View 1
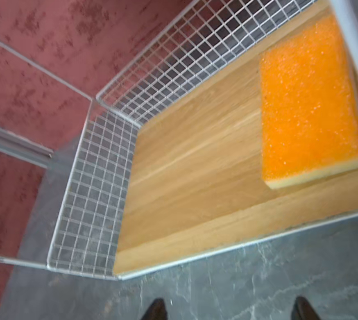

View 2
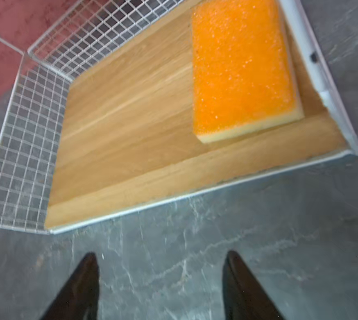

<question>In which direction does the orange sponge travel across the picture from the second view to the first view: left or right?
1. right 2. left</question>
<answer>1</answer>
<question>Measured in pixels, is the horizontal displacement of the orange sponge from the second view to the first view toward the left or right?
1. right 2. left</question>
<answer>1</answer>
